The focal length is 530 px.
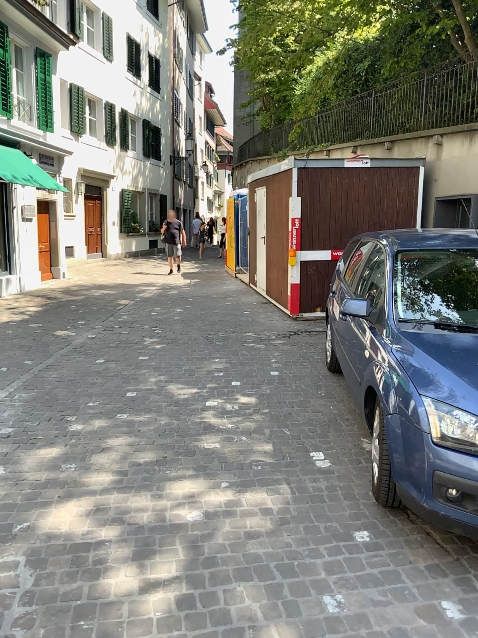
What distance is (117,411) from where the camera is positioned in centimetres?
441

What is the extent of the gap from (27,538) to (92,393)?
2292 mm

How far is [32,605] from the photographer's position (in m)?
2.16

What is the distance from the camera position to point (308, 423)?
161 inches

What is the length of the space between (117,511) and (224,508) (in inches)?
22.6

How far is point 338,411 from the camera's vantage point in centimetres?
436

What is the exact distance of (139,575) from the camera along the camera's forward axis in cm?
233

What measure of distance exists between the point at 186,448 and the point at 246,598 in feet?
5.02

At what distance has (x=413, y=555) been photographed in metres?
2.47

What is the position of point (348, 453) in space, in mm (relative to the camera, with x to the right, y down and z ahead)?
(728, 915, 3557)

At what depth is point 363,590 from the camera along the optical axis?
7.40ft

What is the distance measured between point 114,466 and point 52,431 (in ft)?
2.82

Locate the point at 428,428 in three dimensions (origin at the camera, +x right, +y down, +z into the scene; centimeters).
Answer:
(84, 50, 237)

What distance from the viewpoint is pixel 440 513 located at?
7.71 ft

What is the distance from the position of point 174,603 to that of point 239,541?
495 mm

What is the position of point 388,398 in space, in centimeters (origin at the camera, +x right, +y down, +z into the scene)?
(71, 39, 255)

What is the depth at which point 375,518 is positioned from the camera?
109 inches
